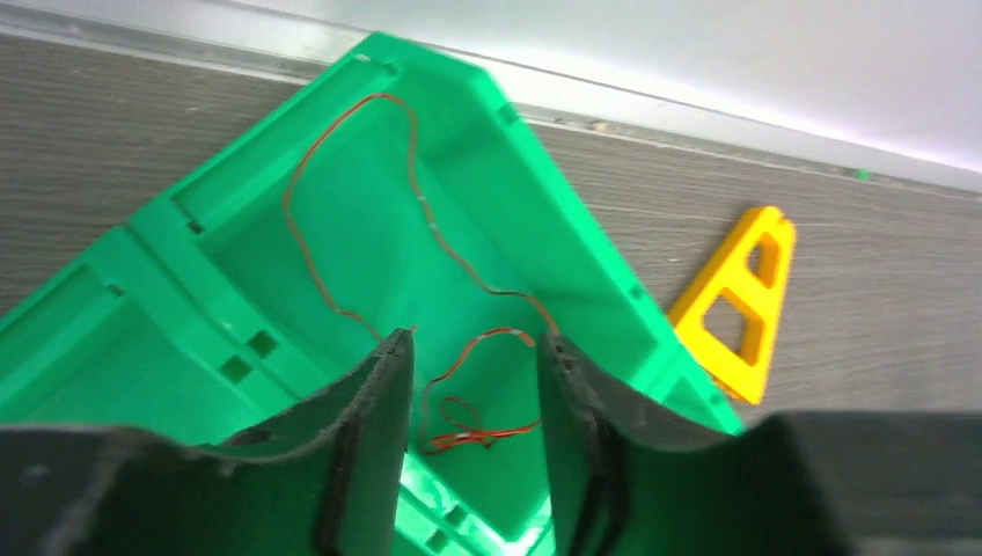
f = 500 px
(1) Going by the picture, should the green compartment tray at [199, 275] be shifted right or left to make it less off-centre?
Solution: right
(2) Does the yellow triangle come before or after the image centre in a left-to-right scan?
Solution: after
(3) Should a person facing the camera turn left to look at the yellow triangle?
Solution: yes
